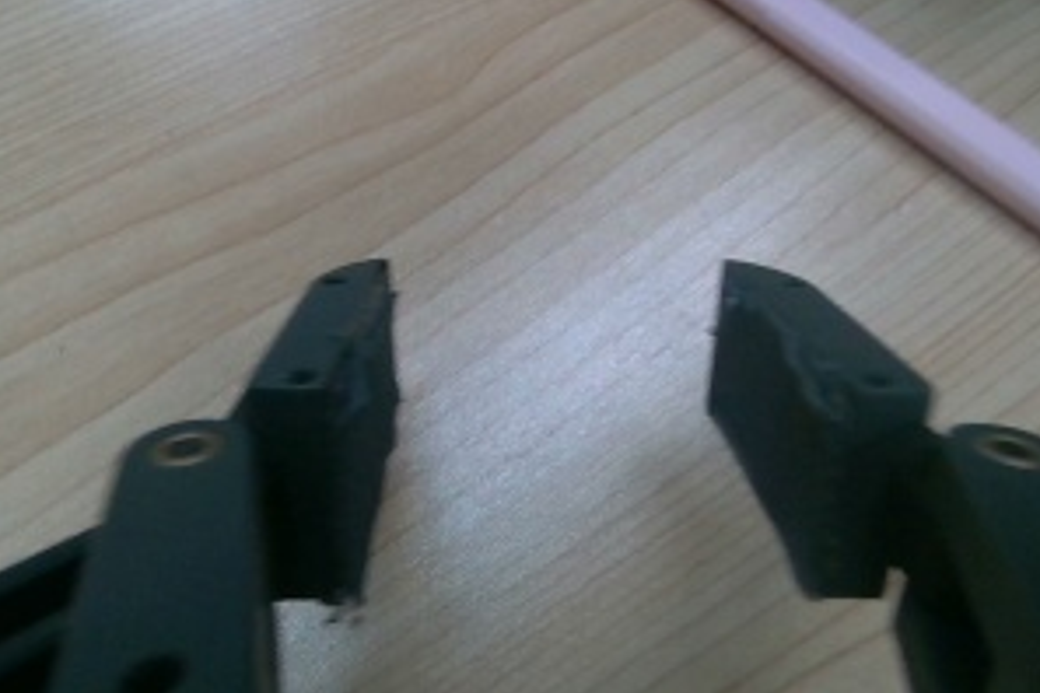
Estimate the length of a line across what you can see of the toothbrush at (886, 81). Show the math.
Real span ~ 1.3 cm
Opposite edges: (867, 109), (903, 57)
Apparent span = sqrt((903 - 867)**2 + (109 - 57)**2) = 63 px
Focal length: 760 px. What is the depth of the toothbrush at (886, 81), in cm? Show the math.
Distance = focal length * real span / apparent span = 760 * 1.3 / 63 = 15.7 cm
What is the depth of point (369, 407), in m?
0.087
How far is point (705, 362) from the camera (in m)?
0.126
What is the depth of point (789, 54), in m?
0.159
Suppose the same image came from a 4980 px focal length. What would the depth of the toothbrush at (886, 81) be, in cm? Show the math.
Distance = focal length * real span / apparent span = 4980 * 1.3 / 63 = 102.8 cm
